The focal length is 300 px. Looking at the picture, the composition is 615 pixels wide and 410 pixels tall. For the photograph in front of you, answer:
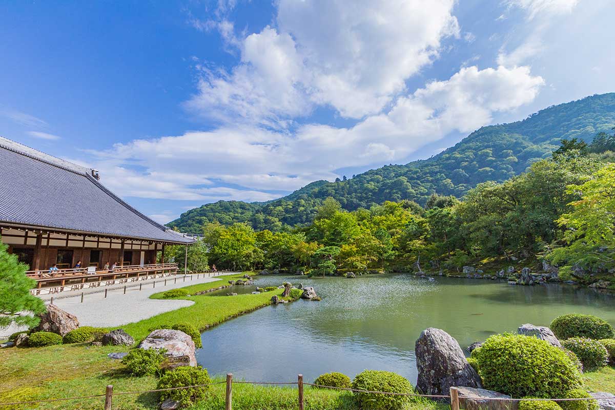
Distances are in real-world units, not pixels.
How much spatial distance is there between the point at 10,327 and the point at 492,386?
45.3 ft

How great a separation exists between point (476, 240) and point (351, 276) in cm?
1496

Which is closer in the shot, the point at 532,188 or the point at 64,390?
the point at 64,390

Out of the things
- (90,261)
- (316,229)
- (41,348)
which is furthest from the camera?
(316,229)

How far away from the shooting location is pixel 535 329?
7.34 meters

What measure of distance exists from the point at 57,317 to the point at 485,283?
28.5 metres

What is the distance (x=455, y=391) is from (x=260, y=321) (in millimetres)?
10788

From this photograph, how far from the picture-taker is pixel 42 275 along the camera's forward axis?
1494 cm

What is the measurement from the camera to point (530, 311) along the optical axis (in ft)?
45.5

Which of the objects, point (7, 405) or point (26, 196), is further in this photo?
point (26, 196)

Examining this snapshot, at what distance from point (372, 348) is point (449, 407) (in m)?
4.86

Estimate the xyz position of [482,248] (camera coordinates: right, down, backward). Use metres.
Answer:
(20.21, 5.06, -34.16)

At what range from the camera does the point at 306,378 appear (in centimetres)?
724

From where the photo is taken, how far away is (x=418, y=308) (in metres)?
15.3

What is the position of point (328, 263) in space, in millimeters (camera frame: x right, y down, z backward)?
(2461, 6957, -35062)

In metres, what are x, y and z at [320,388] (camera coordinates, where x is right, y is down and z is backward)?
(0.24, 3.57, -5.75)

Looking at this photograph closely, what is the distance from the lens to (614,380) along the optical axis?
5832 millimetres

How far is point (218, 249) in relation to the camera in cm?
4022

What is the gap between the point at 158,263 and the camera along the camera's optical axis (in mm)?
30047

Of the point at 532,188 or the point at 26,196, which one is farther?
the point at 532,188

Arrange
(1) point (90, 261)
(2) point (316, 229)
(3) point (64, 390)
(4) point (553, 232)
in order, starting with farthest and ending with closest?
1. (2) point (316, 229)
2. (4) point (553, 232)
3. (1) point (90, 261)
4. (3) point (64, 390)

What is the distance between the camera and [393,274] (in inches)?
1432

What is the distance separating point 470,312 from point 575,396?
34.4ft
